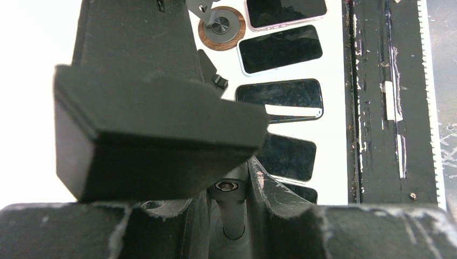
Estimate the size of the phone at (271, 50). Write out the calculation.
Real span: about 14.8 cm
Edge pixels: (240, 59), (318, 39)
Span in the image = sqrt((318 - 240)^2 + (59 - 39)^2) = 81 px
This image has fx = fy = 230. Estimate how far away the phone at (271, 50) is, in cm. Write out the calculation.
Depth = focal length * real span / span in the image = 230 * 14.8 / 81 = 42.0 cm
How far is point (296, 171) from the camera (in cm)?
39.0
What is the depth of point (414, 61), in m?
0.407
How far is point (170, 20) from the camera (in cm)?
7.6
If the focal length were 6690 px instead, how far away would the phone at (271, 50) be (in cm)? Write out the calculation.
Depth = focal length * real span / span in the image = 6690 * 14.8 / 81 = 1222.4 cm
